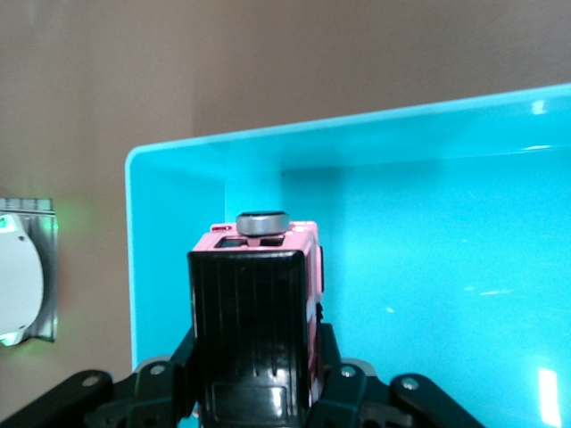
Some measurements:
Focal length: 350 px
Question: Tell me the distance between the camera and the point at [144, 356]. Report lengths in m. Return JSON.
Answer: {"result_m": 0.240}

Question: what depth is the point at [249, 340] at
Report lengths in m. Return JSON.
Answer: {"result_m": 0.120}

Question: How far apart, point to point, are the point at [476, 333] and the point at [249, 340]? Report lengths in m. Return JSON.
Answer: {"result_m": 0.183}

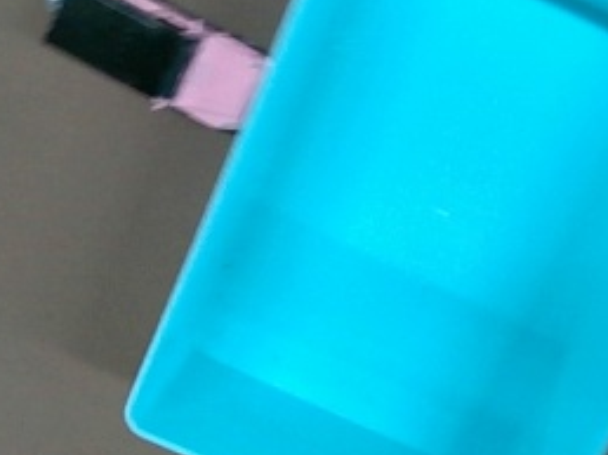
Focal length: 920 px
Question: Tell me the distance between the camera and the point at [1, 128]. Report lengths in m. Return JSON.
Answer: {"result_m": 0.568}

Question: what depth is the point at [192, 69] at
Report lengths in m. Return JSON.
Answer: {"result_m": 0.496}

Question: How far apart, point to point, are the point at [83, 48] and the point at [192, 69]? Report lengths in m. Return JSON.
Answer: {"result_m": 0.060}

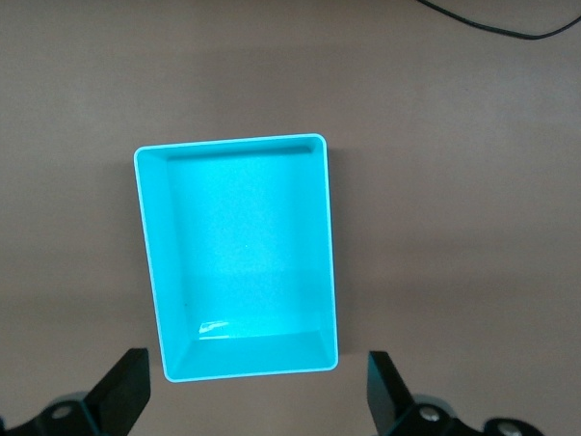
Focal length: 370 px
Question: Tell me the distance between the camera and the point at [455, 257]. Report lengths in m. Return JSON.
Answer: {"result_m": 0.592}

Question: what depth is the point at [50, 351] at
Report lengths in m. Return JSON.
Answer: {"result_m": 0.597}

Question: How far apart, point to point, are the point at [50, 351] and the point at [323, 359]? Report lengths in m. Return JSON.
Answer: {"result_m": 0.445}

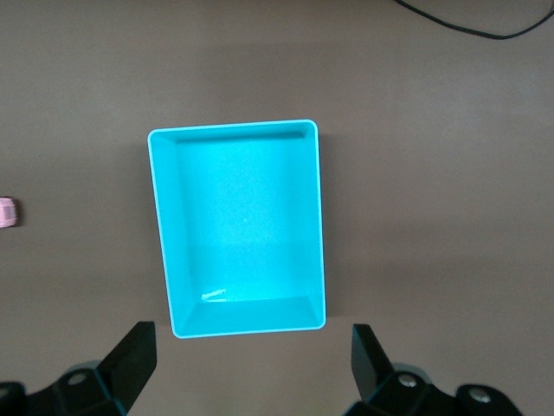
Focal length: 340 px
Question: Tell me the distance between the camera and the point at [498, 61]. Report lengths in m. Return JSON.
Answer: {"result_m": 0.556}

Question: what depth is the point at [325, 215] at
Report lengths in m. Return JSON.
Answer: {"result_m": 0.593}

Question: How far apart, point to point, are the point at [414, 378] and the point at [228, 322]? Report lengths in m. Return JSON.
Answer: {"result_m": 0.477}

